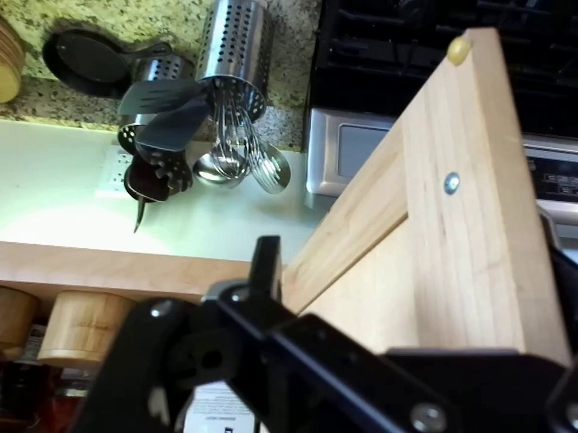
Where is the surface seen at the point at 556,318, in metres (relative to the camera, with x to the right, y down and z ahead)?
(0.069, 0.026, 0.110)

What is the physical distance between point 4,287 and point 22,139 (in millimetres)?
497

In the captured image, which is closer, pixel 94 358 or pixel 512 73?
pixel 94 358

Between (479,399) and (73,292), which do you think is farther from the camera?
(73,292)

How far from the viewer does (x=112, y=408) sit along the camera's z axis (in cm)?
7.9

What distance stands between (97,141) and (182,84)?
0.355m

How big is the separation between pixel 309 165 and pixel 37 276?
427 mm

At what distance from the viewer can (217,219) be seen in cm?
82.9

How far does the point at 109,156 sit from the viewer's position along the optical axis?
0.875 metres

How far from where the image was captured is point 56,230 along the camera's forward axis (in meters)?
0.803

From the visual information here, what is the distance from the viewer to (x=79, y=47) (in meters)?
0.836

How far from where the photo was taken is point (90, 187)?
845mm

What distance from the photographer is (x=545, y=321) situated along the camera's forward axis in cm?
10.9

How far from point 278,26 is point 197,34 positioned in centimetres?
15.0

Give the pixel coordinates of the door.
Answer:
[461, 240]

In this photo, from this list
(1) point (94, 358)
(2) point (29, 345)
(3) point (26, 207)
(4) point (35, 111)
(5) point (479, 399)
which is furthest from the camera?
(4) point (35, 111)

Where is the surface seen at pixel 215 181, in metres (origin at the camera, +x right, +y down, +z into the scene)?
(-0.121, -0.057, 0.741)

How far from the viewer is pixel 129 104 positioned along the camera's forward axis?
589mm
